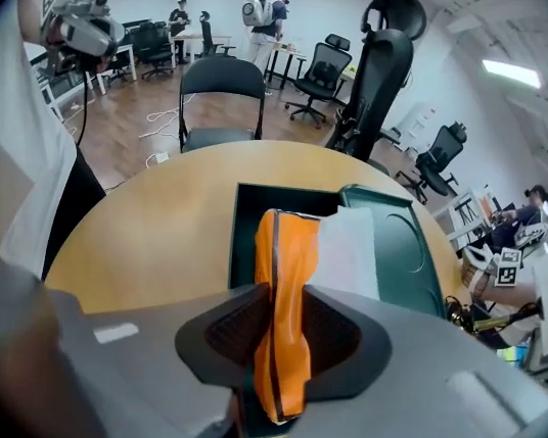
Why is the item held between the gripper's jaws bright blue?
It's actually orange, with a dark stripe.
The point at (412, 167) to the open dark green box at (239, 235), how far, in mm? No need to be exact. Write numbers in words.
three thousand five hundred ninety-eight millimetres
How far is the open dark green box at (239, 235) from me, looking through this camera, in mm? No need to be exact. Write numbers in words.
one hundred ninety millimetres
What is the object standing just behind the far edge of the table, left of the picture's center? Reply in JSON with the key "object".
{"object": "black chair"}
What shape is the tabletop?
Round
